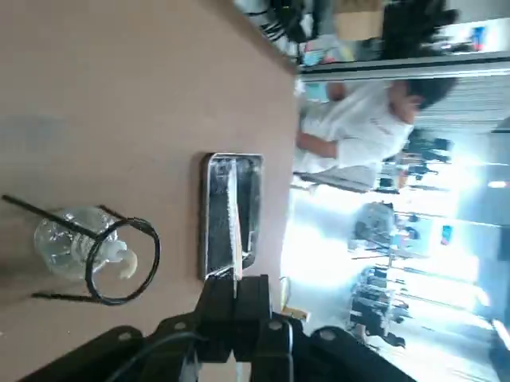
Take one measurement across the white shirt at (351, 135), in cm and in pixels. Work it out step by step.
Real size ≈ 36.2 cm
Endpoints: (346, 95), (355, 165)
Apparent size = √((355 - 346)² + (165 - 95)²) = 71 px
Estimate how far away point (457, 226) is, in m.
5.695
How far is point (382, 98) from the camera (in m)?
1.404
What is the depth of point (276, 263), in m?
0.915
